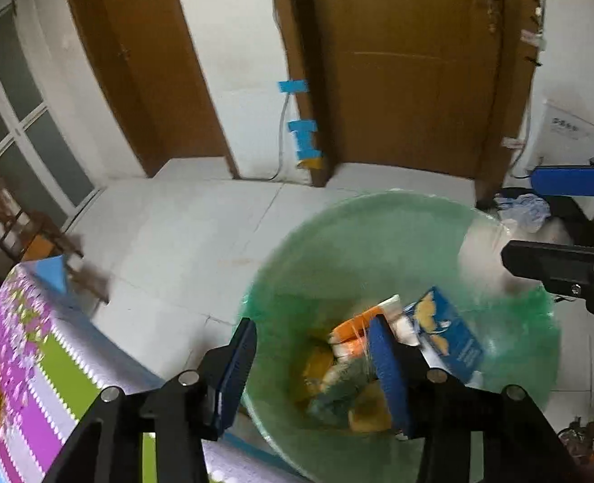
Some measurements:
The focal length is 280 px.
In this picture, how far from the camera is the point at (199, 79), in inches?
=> Somewhere near 44.8 inches.
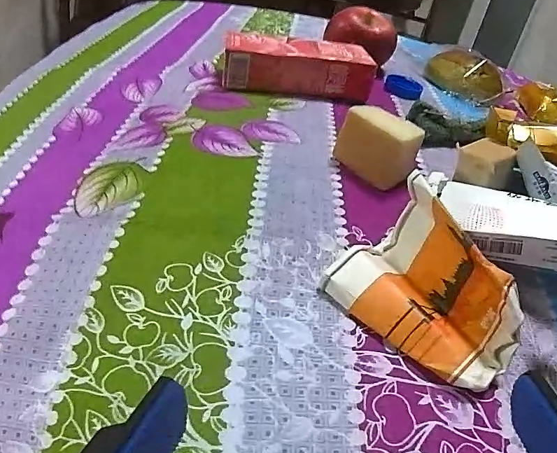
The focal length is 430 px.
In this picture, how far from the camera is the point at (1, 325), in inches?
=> Somewhere near 6.1 inches.
